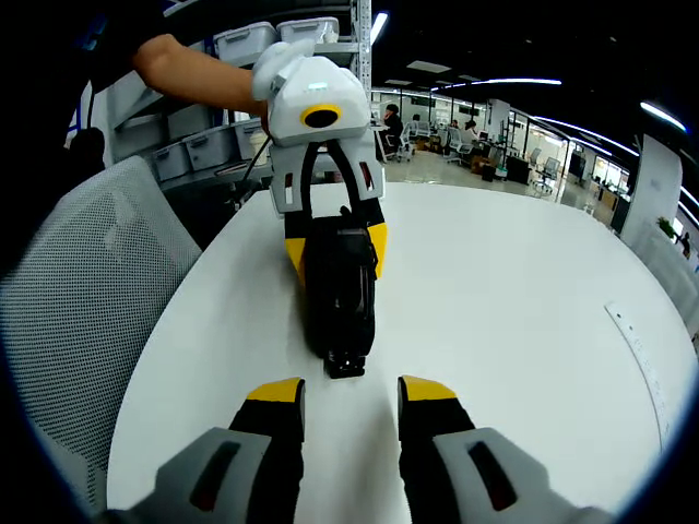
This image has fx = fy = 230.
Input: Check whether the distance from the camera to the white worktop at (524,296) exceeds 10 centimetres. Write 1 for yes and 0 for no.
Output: 1
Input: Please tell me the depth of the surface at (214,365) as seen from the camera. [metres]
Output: The camera is 0.150 metres from the surface at (214,365).
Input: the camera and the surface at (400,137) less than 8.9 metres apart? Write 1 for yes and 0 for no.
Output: 1
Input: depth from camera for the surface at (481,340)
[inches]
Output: Roughly 6.6 inches.
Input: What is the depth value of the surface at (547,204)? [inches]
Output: Close to 19.8 inches.
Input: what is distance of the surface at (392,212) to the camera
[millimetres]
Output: The surface at (392,212) sits about 371 millimetres away.
